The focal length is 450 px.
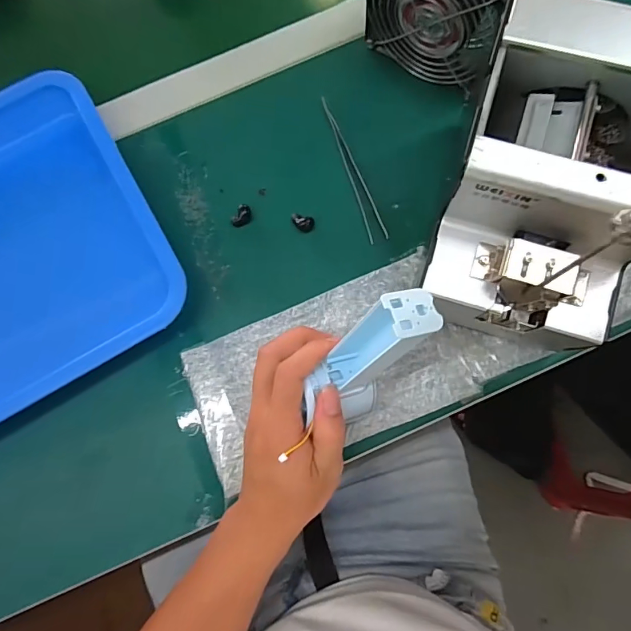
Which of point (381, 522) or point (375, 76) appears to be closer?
point (375, 76)

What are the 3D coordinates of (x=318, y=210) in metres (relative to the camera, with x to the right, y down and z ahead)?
(0.003, -0.093, 0.397)

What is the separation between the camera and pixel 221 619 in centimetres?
31.4

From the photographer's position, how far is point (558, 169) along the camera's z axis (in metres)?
0.233

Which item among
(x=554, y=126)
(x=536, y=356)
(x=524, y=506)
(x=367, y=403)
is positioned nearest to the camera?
(x=554, y=126)

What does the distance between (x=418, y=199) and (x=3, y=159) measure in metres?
0.413

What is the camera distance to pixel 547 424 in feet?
2.822

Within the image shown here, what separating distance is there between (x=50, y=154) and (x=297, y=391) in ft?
1.293

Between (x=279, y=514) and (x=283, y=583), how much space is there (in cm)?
21.9

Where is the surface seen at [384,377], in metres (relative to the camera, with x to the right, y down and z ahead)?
(0.057, 0.051, 0.365)

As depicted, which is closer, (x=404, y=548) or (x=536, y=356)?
(x=536, y=356)

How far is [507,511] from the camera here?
41.29 inches

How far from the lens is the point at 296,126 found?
428mm

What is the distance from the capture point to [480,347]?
363 mm

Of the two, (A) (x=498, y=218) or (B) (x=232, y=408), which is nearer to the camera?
(A) (x=498, y=218)

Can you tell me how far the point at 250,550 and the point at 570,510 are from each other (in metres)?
0.973

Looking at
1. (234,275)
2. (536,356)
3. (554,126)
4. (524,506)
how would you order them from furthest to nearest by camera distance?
(524,506) → (234,275) → (536,356) → (554,126)

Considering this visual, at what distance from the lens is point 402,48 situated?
0.391 meters

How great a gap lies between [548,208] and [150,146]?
1.130 ft

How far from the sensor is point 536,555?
1007 mm

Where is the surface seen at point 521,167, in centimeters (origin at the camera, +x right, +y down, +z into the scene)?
(11.1, -8.0, 23.7)

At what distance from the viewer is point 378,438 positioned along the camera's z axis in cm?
35.7

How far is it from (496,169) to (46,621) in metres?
0.880
